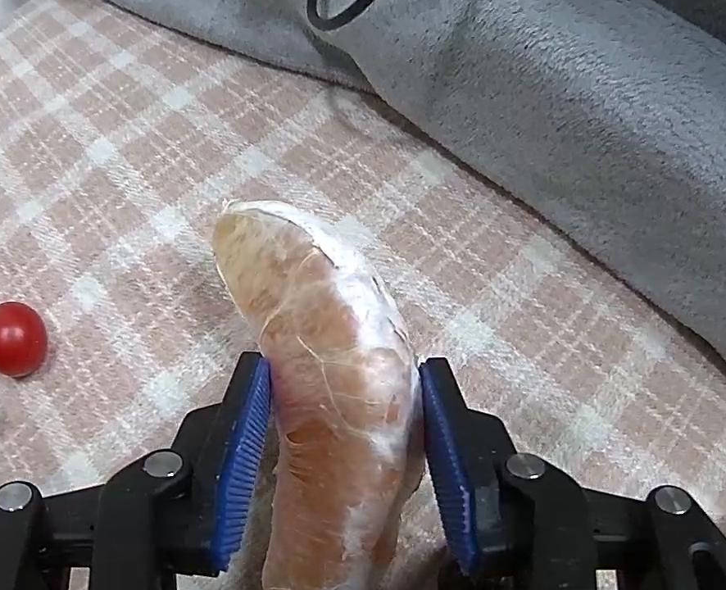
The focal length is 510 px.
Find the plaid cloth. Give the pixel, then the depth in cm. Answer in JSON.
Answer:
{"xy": [72, 184], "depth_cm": 17.3}

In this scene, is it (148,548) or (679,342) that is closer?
(148,548)

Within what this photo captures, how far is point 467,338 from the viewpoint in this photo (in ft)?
0.497

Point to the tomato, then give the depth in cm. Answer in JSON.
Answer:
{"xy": [13, 338], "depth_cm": 13.2}

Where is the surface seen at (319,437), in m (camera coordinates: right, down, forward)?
(-0.009, 0.031, 0.108)

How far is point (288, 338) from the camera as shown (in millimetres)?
117

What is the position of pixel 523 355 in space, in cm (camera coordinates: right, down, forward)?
(4.9, 1.9, 15.0)

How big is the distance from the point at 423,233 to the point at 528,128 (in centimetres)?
4.9

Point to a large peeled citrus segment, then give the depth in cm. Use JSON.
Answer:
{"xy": [326, 381], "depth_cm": 11.0}

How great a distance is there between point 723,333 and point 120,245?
0.677ft

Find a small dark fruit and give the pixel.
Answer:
[469, 586]

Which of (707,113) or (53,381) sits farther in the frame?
(53,381)

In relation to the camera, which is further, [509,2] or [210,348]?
[210,348]

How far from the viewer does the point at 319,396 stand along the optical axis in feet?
0.361

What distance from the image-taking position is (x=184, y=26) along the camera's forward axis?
0.197 m

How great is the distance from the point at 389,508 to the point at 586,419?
0.242ft

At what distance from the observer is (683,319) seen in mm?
144

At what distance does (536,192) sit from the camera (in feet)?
0.517

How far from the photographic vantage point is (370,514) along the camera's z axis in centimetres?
10.1

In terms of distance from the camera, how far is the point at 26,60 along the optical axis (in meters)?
0.204

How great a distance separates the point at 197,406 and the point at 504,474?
0.316ft
